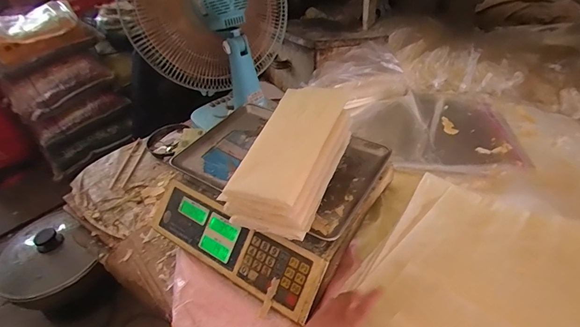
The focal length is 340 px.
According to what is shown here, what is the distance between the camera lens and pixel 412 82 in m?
1.027

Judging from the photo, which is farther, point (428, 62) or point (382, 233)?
point (428, 62)

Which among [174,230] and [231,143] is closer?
[174,230]

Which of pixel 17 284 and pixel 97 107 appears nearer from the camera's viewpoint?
pixel 17 284

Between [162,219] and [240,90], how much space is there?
463 millimetres

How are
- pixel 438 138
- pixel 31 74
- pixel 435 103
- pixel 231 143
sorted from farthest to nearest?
pixel 31 74
pixel 435 103
pixel 438 138
pixel 231 143

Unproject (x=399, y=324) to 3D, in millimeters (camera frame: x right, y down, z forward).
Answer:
(147, 216, 457)

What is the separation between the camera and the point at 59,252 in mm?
1048

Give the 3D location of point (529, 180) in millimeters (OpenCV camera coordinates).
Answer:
(459, 32, 654)

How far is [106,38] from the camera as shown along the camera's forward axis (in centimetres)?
165.8

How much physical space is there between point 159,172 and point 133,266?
271mm

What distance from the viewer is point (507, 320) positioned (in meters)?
0.459

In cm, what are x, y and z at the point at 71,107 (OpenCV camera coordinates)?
(-100.3, -25.9, 156.6)

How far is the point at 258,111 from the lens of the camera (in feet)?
2.587

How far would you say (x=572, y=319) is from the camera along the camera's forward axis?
45.5cm

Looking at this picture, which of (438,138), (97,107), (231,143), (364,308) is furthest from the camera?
(97,107)

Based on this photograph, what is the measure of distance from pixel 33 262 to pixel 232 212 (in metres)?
0.875

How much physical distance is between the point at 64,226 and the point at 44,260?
0.158 m

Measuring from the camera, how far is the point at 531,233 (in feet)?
1.833

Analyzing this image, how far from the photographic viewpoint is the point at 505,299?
0.489 metres

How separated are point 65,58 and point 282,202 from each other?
63.25 inches

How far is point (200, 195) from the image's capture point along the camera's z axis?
0.609m

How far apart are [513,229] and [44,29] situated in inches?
71.22
